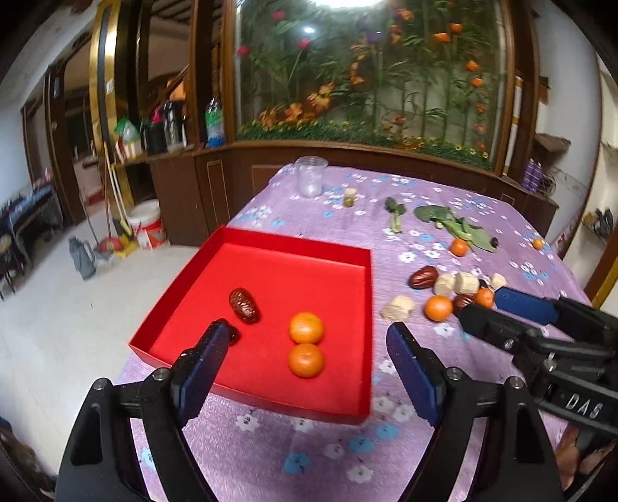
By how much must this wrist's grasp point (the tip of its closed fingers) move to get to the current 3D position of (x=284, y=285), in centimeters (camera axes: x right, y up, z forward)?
(-3.1, 0.2, 17.9)

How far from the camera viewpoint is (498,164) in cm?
110.3

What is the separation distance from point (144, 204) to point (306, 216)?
1837 mm

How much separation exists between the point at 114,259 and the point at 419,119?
253.8cm

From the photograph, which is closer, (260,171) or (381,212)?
(381,212)

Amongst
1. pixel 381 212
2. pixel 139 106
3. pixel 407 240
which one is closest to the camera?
pixel 407 240

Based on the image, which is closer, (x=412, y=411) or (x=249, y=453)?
(x=249, y=453)

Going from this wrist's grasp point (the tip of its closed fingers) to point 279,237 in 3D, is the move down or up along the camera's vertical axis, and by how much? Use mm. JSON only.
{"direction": "up", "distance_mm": 69}

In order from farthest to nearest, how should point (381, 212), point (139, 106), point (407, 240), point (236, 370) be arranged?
point (139, 106), point (381, 212), point (407, 240), point (236, 370)

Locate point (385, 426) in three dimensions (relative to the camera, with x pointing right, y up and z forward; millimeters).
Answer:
(70, -151, 168)

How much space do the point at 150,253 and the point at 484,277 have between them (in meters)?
2.040

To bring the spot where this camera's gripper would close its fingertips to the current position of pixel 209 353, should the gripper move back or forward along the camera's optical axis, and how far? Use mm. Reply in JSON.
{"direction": "back", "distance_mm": 43}

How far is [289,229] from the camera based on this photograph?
1.440 ft

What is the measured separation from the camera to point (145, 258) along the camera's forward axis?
5.156ft

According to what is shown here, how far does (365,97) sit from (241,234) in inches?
49.97

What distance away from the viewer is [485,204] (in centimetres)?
60.8

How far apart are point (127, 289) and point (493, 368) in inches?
73.03

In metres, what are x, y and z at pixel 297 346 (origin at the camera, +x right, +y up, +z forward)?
(-0.010, -0.081, 0.214)

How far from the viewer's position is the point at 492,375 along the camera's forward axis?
19.2 cm

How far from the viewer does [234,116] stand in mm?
1251

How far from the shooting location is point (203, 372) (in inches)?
3.10

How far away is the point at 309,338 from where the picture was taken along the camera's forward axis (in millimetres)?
223

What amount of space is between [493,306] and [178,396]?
38.0 cm

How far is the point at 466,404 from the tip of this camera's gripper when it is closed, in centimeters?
9.4

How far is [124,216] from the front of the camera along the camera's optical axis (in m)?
1.579

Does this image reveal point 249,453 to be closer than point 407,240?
Yes

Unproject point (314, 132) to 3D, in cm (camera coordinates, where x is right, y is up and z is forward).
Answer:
(3.9, 77.0, 128.7)
